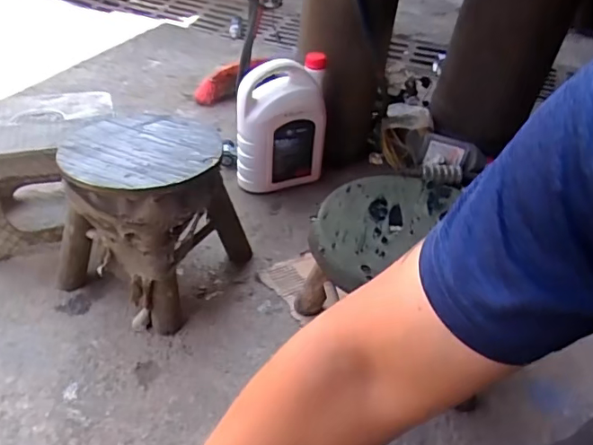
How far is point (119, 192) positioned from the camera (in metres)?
0.74

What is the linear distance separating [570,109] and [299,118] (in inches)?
36.46

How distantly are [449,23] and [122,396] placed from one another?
2.48 meters

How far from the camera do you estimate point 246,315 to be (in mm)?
903

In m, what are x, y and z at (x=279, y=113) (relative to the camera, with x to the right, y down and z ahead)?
(-0.035, -0.230, 1.098)

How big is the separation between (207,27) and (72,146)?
1.79 metres

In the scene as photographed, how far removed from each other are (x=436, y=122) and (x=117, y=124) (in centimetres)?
80.1

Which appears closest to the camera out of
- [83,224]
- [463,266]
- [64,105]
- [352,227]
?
[463,266]

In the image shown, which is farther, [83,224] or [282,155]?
[282,155]

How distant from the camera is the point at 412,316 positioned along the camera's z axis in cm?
29.2

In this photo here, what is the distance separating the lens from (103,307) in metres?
0.90

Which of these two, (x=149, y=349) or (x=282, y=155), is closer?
(x=149, y=349)

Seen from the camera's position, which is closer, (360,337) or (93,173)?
(360,337)

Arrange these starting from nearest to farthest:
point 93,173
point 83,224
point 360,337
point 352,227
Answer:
point 360,337
point 352,227
point 93,173
point 83,224

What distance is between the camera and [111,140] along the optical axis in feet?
2.77

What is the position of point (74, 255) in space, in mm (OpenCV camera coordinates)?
(-383, 57, 897)

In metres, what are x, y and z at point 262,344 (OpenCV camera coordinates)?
(-0.055, 0.198, 0.845)

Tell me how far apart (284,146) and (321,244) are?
1.804 ft

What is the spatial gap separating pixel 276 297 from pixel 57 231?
431 mm

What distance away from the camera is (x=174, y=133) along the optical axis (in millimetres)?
876

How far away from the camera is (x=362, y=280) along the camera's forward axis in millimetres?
614

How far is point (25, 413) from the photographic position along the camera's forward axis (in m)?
0.73

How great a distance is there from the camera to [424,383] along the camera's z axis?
0.30 meters
